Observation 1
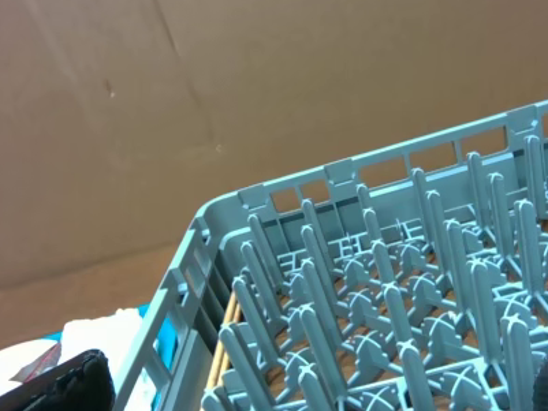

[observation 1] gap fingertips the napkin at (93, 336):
13.8 in
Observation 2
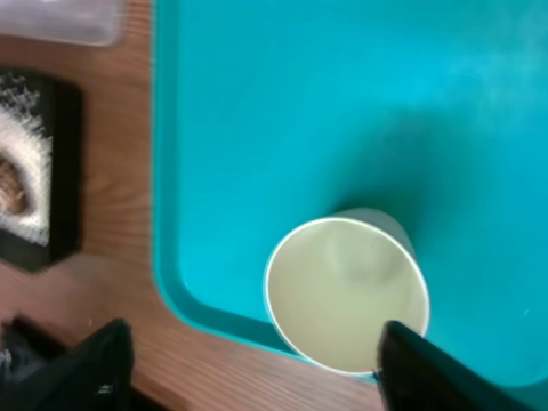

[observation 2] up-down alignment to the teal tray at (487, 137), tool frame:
0.7 in up
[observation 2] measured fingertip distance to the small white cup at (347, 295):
6.0 in
